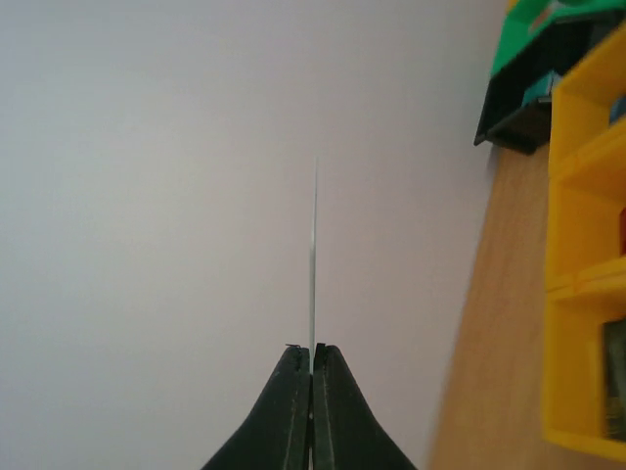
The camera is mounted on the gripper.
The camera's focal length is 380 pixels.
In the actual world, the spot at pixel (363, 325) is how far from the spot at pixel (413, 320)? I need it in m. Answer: It comes to 0.082 meters.
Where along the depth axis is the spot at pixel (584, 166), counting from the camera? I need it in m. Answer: I'd say 0.340 meters.
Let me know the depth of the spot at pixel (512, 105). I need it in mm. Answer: 579 millimeters.
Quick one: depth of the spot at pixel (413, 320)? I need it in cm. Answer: Around 61.0 centimeters.
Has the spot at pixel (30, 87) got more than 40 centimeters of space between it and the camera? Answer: yes
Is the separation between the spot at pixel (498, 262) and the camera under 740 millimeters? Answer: yes
